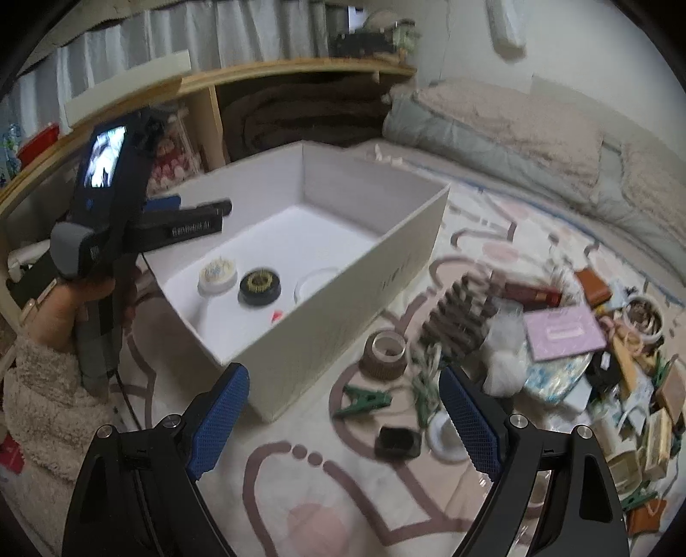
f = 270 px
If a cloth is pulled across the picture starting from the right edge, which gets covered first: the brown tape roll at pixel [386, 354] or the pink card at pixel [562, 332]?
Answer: the pink card
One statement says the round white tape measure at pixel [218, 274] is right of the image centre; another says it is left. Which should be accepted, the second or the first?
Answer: the second
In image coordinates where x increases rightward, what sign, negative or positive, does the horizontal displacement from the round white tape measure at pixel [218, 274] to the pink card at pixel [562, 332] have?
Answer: positive
